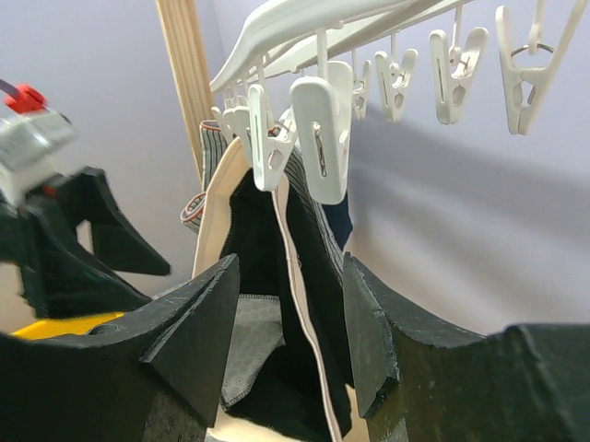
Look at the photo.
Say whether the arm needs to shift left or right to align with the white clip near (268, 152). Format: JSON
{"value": "left"}
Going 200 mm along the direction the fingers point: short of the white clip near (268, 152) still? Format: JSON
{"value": false}
